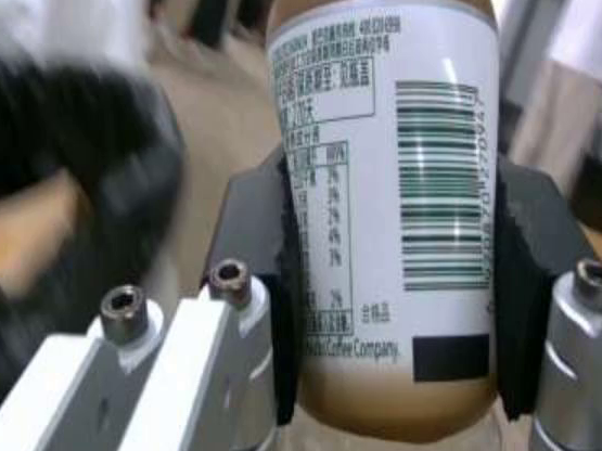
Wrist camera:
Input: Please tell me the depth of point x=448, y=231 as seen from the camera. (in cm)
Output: 9.4 cm
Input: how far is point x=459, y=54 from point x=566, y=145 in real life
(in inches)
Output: 104.3 in
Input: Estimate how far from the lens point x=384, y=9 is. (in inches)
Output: 3.6 in
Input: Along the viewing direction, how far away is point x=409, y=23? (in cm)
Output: 9.2 cm
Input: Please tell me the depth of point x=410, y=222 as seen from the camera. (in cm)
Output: 9.3 cm
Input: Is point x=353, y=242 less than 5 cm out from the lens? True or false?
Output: False
